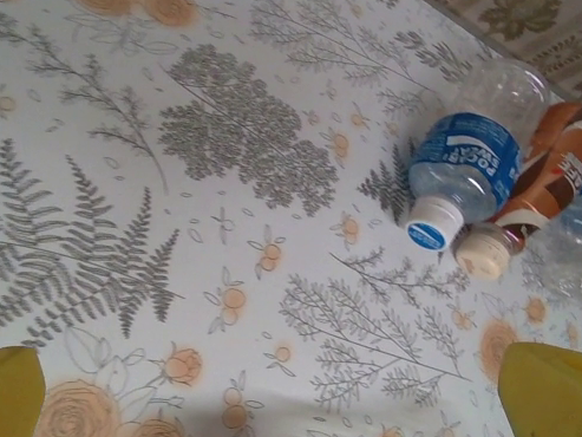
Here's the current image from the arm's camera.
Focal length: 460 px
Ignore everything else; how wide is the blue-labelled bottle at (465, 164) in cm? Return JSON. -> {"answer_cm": 6.3}
